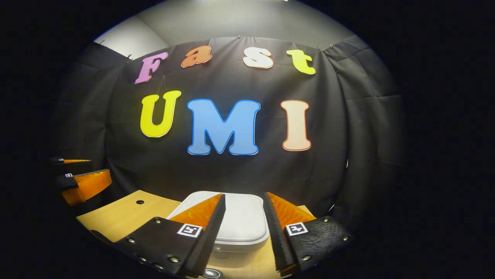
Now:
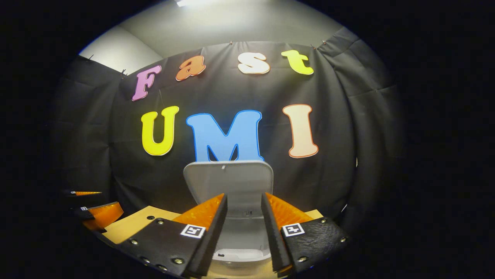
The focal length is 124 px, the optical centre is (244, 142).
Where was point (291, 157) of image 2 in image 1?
[284, 149]
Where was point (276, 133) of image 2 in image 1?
[272, 125]
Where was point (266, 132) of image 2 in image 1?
[262, 123]
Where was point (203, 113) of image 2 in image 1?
[205, 99]
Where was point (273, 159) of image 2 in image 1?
[266, 149]
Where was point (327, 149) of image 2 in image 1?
[319, 146]
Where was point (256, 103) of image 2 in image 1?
[256, 95]
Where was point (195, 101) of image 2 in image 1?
[198, 88]
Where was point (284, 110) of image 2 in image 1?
[282, 104]
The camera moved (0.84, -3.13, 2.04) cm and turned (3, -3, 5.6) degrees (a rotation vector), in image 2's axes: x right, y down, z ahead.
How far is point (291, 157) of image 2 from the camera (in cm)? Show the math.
In image 1: (284, 149)
Lens distortion: small
Corrected for the turn = (284, 149) rotated by (-3, 3, -5.6) degrees = (292, 151)
Shift in y = 151 − 157 = -6 px, too small to triangulate
Depth ≈ 56.4 cm
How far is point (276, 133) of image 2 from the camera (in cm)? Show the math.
In image 1: (272, 125)
Lens distortion: small
Corrected for the turn = (272, 125) rotated by (-3, 3, -5.6) degrees = (277, 128)
Shift in y = 128 − 133 = -5 px, too small to triangulate
Depth ≈ 56.1 cm
